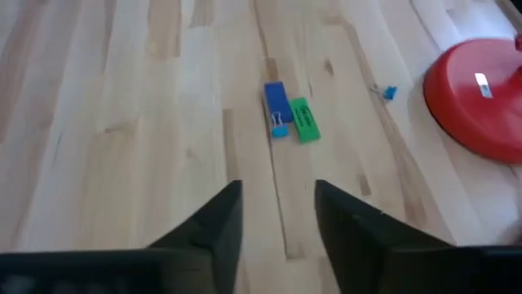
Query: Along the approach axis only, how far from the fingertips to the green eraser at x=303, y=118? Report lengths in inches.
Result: About 6.6 inches
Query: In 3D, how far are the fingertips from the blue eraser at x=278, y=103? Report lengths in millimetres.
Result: About 181 millimetres
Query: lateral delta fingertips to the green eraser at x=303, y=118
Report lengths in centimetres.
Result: Right 3.5 centimetres
